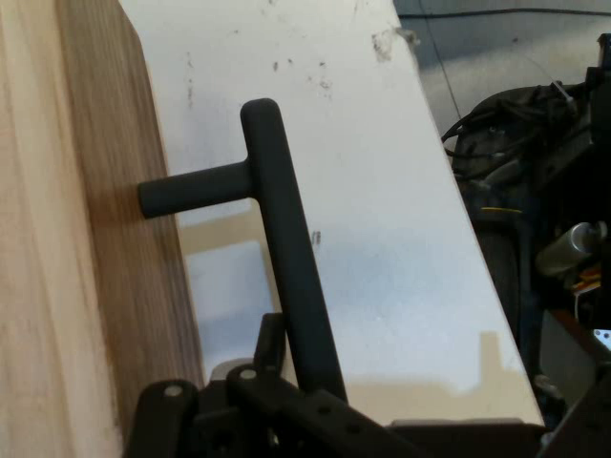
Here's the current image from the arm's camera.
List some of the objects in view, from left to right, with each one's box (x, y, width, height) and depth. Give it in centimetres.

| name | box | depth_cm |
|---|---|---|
| black cable | [442, 107, 55, 35] | 72.5 |
| black cable | [455, 130, 85, 51] | 68.6 |
| black cable | [499, 100, 47, 23] | 67.6 |

